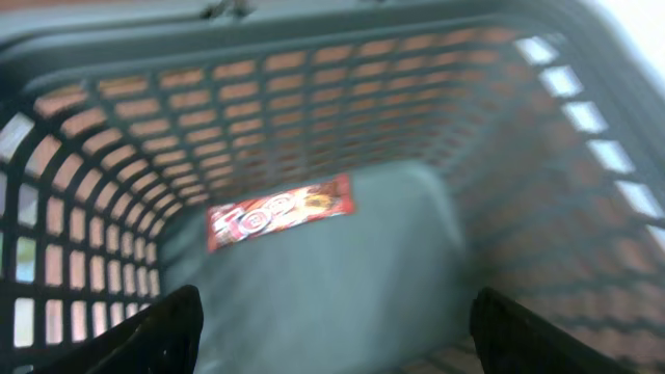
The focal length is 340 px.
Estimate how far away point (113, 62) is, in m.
0.20
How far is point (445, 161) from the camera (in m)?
0.42
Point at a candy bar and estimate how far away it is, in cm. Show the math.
Location: (278, 211)
Opposite edges: (207, 230), (349, 191)
Size in pixels = sqrt((349 - 207)^2 + (230 - 191)^2) = 147 px
Actual size: about 17.3 cm
Distance from the camera = focal length * actual size / size in pixels = 340 * 17.3 / 147 = 40.0 cm
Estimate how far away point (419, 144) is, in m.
0.41
